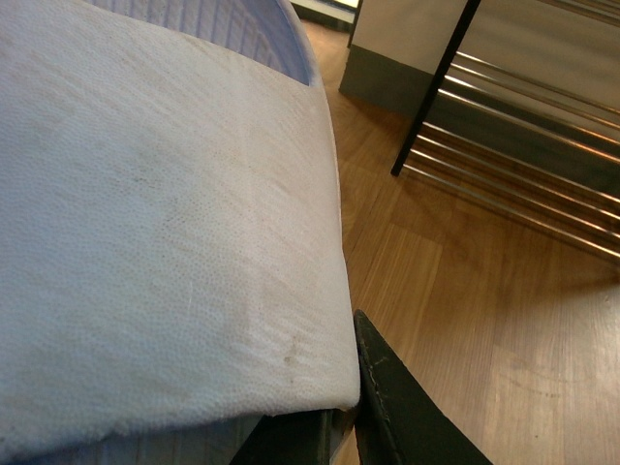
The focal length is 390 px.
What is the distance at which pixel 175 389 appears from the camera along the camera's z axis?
5.5cm

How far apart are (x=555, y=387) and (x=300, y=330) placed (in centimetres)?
61.8

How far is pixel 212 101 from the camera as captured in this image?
7.2cm

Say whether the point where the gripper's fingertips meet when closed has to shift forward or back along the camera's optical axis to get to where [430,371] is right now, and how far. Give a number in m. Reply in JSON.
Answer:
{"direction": "forward", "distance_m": 0.419}

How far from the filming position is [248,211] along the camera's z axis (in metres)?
0.067

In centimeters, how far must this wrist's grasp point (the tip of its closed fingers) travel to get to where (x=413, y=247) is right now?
57.8

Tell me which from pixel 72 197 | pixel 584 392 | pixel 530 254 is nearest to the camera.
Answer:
pixel 72 197

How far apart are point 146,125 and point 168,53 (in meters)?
0.017

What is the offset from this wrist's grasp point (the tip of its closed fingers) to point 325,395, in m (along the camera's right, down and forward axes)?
(-0.005, 0.003, -0.038)

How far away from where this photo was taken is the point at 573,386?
0.544 m

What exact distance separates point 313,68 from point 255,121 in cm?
3.0

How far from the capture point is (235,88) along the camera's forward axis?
7.7 centimetres

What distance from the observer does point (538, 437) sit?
48.8 cm

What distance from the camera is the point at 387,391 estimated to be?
67 millimetres

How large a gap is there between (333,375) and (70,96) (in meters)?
0.065

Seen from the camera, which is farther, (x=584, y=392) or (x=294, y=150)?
(x=584, y=392)

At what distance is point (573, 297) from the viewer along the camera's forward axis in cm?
64.7

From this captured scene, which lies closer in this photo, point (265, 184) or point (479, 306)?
point (265, 184)

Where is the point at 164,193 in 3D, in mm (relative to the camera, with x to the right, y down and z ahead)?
(-24, -7, 62)

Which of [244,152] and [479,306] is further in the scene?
[479,306]

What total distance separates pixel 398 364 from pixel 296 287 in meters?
0.025

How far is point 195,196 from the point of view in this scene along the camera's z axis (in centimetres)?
6.4

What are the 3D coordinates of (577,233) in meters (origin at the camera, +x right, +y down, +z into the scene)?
(0.523, -0.005, 0.747)

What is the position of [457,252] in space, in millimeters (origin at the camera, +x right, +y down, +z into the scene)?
(255, 27, 665)

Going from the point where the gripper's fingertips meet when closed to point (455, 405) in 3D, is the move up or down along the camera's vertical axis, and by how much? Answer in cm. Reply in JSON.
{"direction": "down", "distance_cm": 19.6}

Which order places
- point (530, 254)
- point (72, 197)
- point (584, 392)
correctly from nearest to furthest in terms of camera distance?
point (72, 197) < point (584, 392) < point (530, 254)
